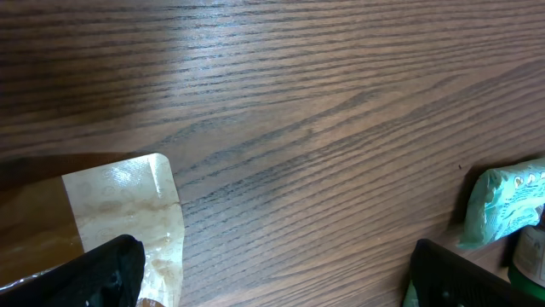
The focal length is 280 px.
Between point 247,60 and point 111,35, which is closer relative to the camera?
point 111,35

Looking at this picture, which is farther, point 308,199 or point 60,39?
point 308,199

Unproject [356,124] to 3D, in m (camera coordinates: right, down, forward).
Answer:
(0.053, -0.019, 0.178)

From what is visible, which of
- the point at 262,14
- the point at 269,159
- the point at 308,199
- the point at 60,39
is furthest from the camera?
the point at 308,199

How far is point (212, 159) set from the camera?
0.150 metres

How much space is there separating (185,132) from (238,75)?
0.039 meters

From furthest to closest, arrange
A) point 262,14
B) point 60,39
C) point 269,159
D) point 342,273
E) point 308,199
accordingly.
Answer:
point 342,273 > point 308,199 > point 269,159 > point 262,14 > point 60,39

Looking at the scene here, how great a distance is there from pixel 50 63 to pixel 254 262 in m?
0.153

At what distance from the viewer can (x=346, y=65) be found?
0.527 ft

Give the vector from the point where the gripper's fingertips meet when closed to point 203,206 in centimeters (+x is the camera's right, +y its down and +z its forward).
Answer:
(-3.9, -0.4, 6.2)

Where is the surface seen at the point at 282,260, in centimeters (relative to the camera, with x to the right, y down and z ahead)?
(0.6, 7.4, 19.4)

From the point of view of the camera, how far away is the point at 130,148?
133 mm

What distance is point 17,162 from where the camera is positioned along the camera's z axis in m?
0.118

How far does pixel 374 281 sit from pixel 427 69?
0.593ft

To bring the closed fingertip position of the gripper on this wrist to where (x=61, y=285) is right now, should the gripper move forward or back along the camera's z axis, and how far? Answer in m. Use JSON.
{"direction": "back", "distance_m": 0.033}

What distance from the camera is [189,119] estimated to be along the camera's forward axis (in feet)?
0.454

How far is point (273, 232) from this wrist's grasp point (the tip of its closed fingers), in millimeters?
89

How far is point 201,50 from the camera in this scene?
13.0 cm

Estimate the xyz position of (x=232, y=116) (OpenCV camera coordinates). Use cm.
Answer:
(-2.2, -2.0, 14.6)

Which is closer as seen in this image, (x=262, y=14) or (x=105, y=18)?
(x=105, y=18)

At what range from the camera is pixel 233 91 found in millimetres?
142

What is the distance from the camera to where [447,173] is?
230 mm

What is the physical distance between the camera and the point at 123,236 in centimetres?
8.9

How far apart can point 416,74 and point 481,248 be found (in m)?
0.234

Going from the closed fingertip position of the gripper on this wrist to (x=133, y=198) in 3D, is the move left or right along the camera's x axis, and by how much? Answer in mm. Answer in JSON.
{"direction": "left", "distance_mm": 65}

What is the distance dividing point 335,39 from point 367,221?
136mm

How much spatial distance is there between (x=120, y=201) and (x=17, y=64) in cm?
6.7
